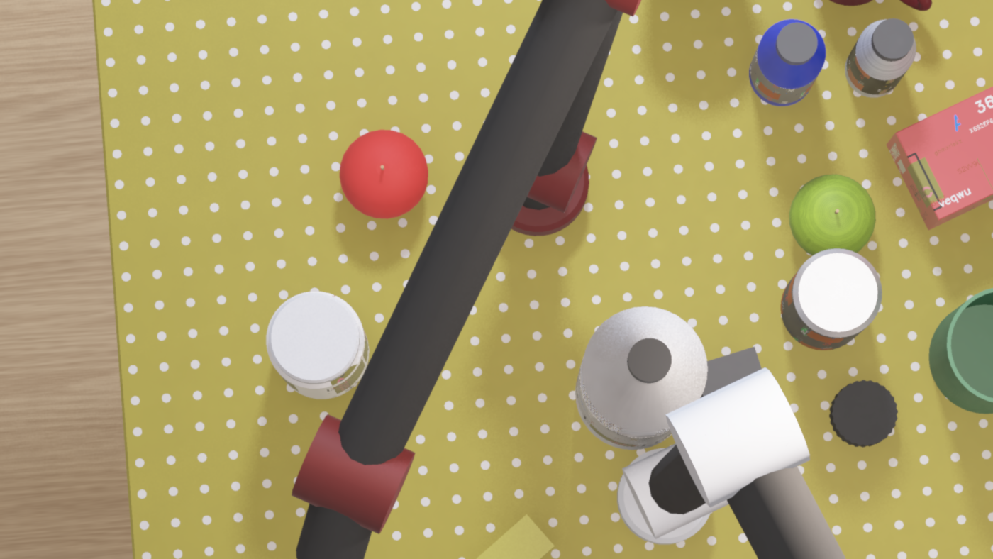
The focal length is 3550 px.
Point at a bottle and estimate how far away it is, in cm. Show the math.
Pixel: (880, 57)
Endpoints: (857, 41), (904, 72)
Apparent size = √((904 - 857)² + (72 - 41)²) = 56 px
Physical size ≈ 4.2 cm
Depth = focal length × physical size / apparent size = 3550 × 4.2 / 56 = 266.2 cm
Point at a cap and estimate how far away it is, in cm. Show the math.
Pixel: (863, 413)
Endpoints: (836, 432), (890, 394)
Apparent size = √((890 - 836)² + (432 - 394)²) = 66 px
Physical size ≈ 5.0 cm
Depth = focal length × physical size / apparent size = 3550 × 5.0 / 66 = 268.9 cm
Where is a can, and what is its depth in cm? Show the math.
Pixel: (831, 299)
Endpoints: (799, 268), (862, 330)
Apparent size = √((862 - 799)² + (330 - 268)²) = 88 px
Physical size ≈ 6.5 cm
Depth = focal length × physical size / apparent size = 3550 × 6.5 / 88 = 262.2 cm
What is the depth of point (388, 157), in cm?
268.7
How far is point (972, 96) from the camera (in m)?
2.688
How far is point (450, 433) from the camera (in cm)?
272.7
